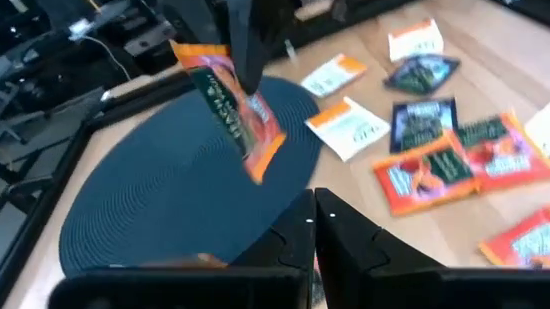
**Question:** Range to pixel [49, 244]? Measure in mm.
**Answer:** 433 mm

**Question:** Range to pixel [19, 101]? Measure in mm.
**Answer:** 3534 mm

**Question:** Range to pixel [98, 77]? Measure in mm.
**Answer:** 3462 mm

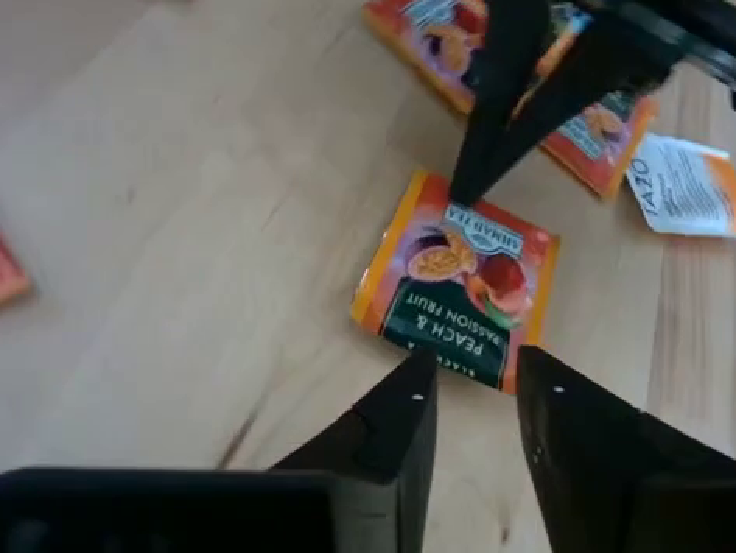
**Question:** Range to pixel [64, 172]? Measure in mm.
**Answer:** 154 mm

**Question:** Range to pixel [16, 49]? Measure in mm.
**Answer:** 163 mm

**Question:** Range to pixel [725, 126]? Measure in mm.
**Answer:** 287 mm

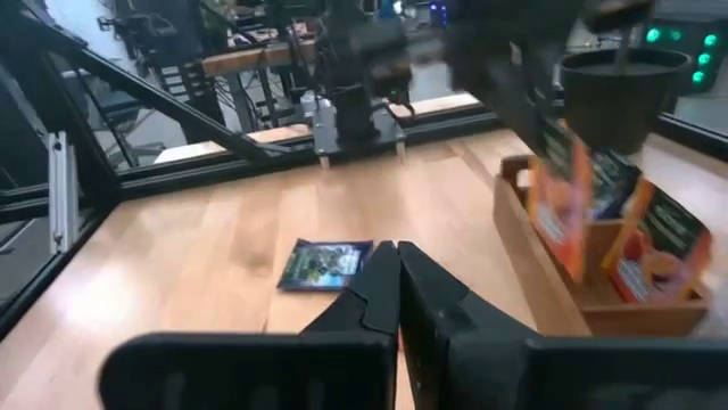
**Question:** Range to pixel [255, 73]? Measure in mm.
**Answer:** 1738 mm

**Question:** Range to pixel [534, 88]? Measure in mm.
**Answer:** 202 mm

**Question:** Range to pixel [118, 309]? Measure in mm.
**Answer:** 325 mm

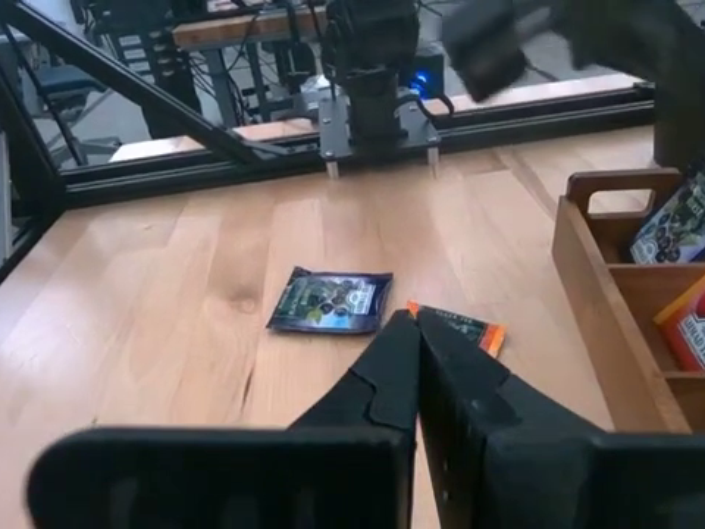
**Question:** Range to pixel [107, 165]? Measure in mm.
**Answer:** 558 mm

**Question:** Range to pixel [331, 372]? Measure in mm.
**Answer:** 285 mm

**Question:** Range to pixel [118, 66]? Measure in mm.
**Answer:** 454 mm

